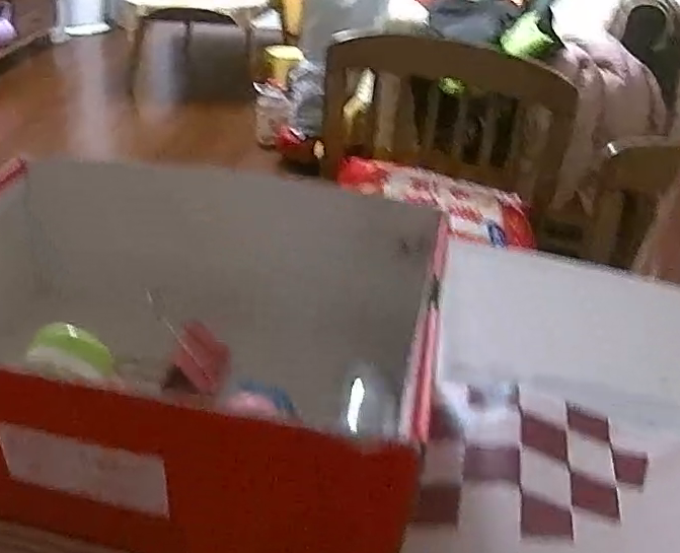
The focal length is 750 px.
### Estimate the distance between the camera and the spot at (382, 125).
1895 mm.

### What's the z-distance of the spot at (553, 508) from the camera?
381 mm.

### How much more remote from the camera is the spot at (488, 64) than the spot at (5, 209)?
845 mm.

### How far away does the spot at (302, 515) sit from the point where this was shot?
290 mm.

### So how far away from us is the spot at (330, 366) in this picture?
469 mm.

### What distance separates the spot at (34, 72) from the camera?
3792 mm.

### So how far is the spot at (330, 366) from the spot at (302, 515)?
184 mm.

